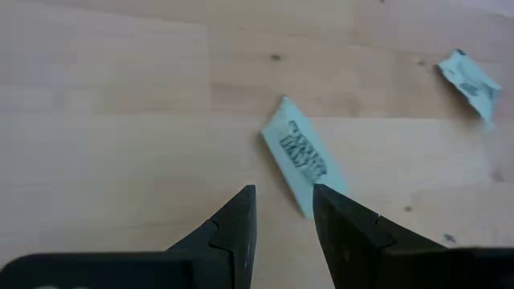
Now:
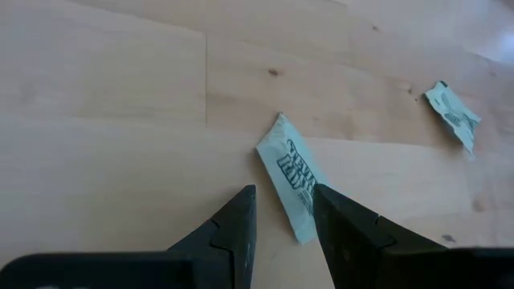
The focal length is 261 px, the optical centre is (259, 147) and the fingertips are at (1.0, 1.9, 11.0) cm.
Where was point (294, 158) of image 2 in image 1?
[298, 138]
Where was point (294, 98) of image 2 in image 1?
[297, 81]
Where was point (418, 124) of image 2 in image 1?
[432, 97]
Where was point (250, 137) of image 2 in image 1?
[255, 120]
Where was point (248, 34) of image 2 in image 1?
[248, 22]
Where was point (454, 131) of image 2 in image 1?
[470, 101]
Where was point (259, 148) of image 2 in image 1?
[263, 132]
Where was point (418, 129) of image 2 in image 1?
[431, 102]
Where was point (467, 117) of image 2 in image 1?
[487, 85]
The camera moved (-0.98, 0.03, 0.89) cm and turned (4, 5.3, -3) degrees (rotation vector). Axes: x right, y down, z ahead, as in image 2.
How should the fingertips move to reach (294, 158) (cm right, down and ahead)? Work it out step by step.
In image 1: (298, 138)
Lens distortion: small
Without the rotation = (298, 138) rotated by (-4, -5.3, 3) degrees = (274, 158)
Disparity in x = 274 - 294 = -20 px
Pixels from centre = 274 - 259 = 15 px
Depth = (focal length · move right - pixels from centre · move ahead) / disparity = (261 · (-0.98) - 15 · 0.89) / (-20) = (-255.78 - 13.35) / (-20) = -269.13 / (-20) = 13.5 cm
Right of the camera = (x - centre x) · depth / focal length = (294 - 259) · 13.5 / 261 = 1.8 cm
Down from the camera = (y - centre y) · depth / focal length = (158 - 147) · 13.5 / 261 = 0.6 cm
From the fingertips = (right, down, depth) - fingertips = (1.8, 0.6, 13.5) - (1.0, 1.9, 11.0) = (0.8, -1.3, 2.5) cm
Is that point where the fingertips would close? no
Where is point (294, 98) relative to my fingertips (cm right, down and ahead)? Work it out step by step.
In image 1: (297, 81)
Lens distortion: small
Without the rotation = (297, 81) rotated by (-4, -5.3, 3) degrees = (275, 102)
Disparity in x = 275 - 294 = -19 px
Pixels from centre = 275 - 259 = 16 px
Depth = (focal length · move right - pixels from centre · move ahead) / disparity = (261 · (-0.98) - 16 · 0.89) / (-19) = (-255.78 - 14.24) / (-19) = -270.02 / (-19) = 14.2 cm
Right of the camera = (x - centre x) · depth / focal length = (294 - 259) · 14.2 / 261 = 1.9 cm
Down from the camera = (y - centre y) · depth / focal length = (98 - 147) · 14.2 / 261 = -2.7 cm
From the fingertips = (right, down, depth) - fingertips = (1.9, -2.7, 14.2) - (1.0, 1.9, 11.0) = (0.9, -4.6, 3.2) cm
Is that point where the fingertips would close? no
